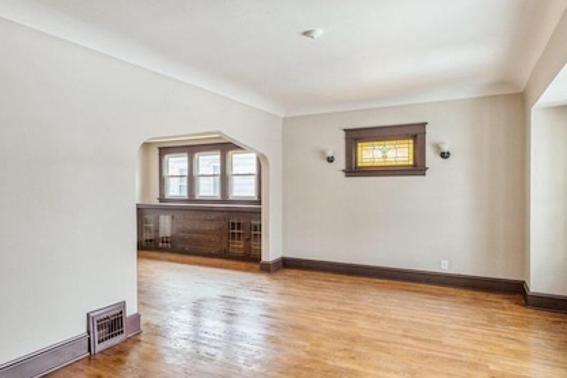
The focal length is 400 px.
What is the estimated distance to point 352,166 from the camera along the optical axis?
617cm

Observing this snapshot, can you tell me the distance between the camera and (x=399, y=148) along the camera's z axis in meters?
5.96

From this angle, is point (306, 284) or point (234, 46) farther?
point (306, 284)

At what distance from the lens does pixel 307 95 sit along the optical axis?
5.54 metres

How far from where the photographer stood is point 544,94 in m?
4.06

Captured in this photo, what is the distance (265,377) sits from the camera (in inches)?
112

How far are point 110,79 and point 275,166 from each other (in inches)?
136

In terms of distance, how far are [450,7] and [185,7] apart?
1818mm

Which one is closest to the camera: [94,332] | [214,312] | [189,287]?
[94,332]

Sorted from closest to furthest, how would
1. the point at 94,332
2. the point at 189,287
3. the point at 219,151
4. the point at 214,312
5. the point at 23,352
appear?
the point at 23,352
the point at 94,332
the point at 214,312
the point at 189,287
the point at 219,151

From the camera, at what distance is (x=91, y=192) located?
10.0ft

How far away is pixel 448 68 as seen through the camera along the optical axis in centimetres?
455

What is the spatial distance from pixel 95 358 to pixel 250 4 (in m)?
2.86

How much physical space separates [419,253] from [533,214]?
1.46m

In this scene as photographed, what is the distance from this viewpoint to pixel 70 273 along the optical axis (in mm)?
2884

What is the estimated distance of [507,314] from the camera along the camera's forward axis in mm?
4540

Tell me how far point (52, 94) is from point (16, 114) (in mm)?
327

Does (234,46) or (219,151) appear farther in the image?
(219,151)

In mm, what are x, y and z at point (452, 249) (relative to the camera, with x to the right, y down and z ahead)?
(2139, 783, 5643)

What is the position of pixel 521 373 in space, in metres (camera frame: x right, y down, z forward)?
(1.65, 1.30, 3.16)

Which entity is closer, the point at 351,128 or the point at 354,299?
the point at 354,299

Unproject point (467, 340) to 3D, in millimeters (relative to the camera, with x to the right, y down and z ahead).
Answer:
(1544, 1304, 3769)

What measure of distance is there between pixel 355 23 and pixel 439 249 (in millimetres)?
3603
